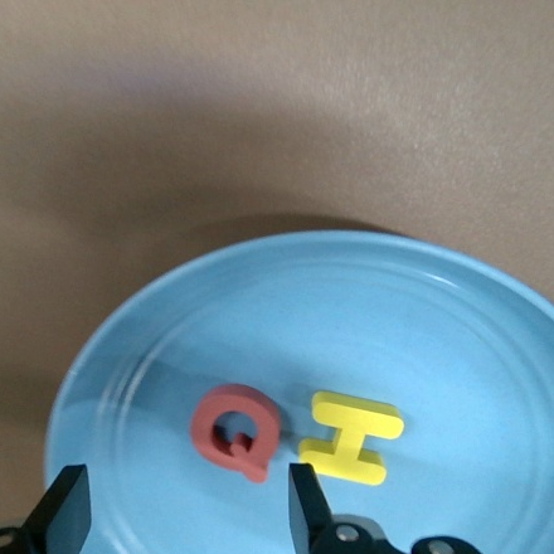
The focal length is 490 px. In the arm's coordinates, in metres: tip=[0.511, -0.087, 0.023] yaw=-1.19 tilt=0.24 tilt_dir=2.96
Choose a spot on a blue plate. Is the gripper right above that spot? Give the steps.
Blue plate: at (501, 462)
Going straight down, the gripper lands at: (196, 452)
Offset right in the image: about 0.110 m
Offset up in the image: about -0.002 m
Image right, in the arm's axes = (cos(yaw), sin(yaw)) = (cos(-1.19), sin(-1.19)) = (0.372, -0.928)
Image up, in the arm's axes = (-sin(yaw), cos(yaw)) = (0.928, 0.372)
Move = offset right * image right + offset up * image up = 0.110 * (0.372, -0.928) + (-0.002) * (0.928, 0.372) = (0.039, -0.103) m
Target = tip + move = (0.511, -0.087) + (0.039, -0.103) = (0.550, -0.190) m
Length of the move = sqrt(0.039^2 + (-0.103)^2) = 0.110 m
Lined up (within 0.02 m)? 0.110 >= 0.02, so no
